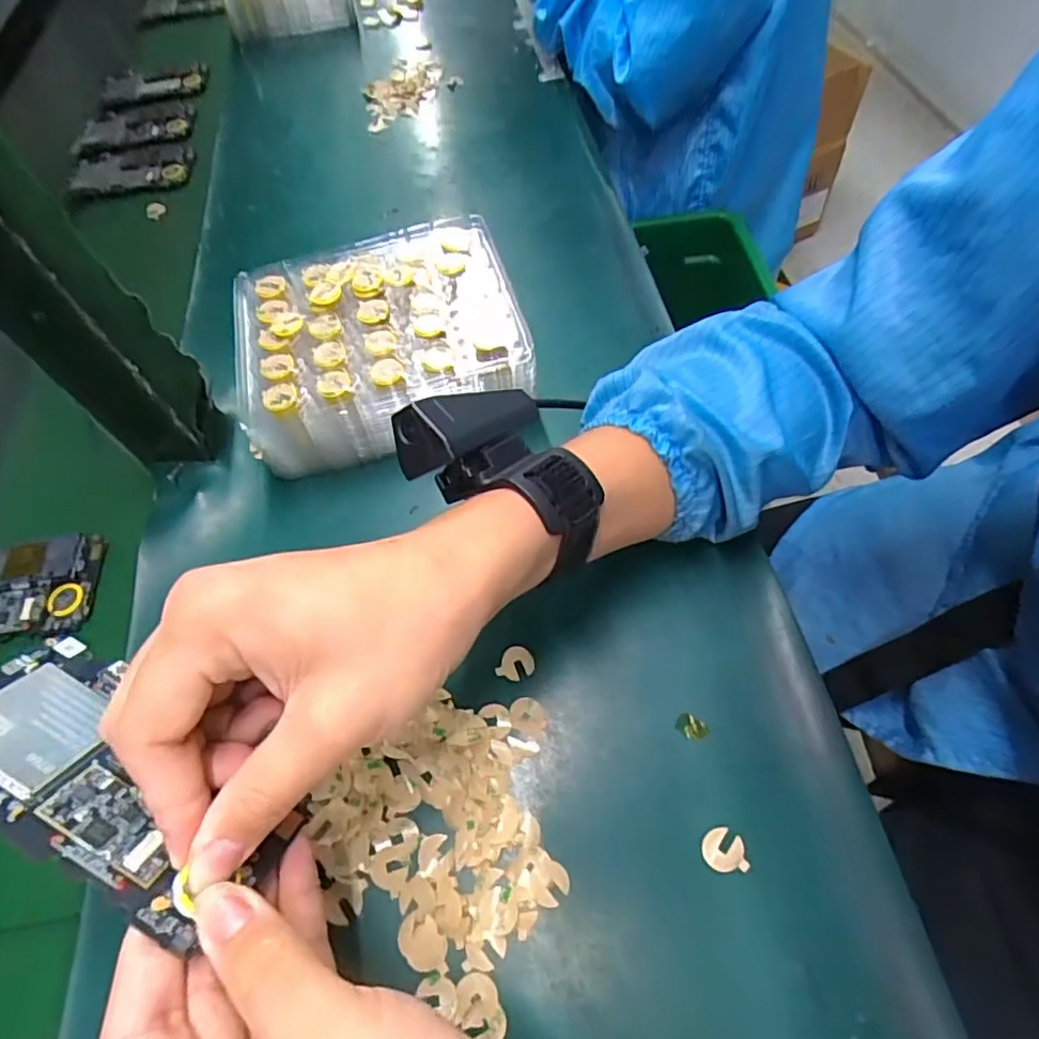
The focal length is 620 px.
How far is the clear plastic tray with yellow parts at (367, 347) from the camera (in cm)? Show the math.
Edge pixels: (237, 404), (527, 324)
Real span: about 20.8 cm
Span in pixels = sqrt((527 - 237)^2 + (404 - 324)^2) = 301 px
Distance = focal length * real span / span in pixels = 620 * 20.8 / 301 = 42.8 cm
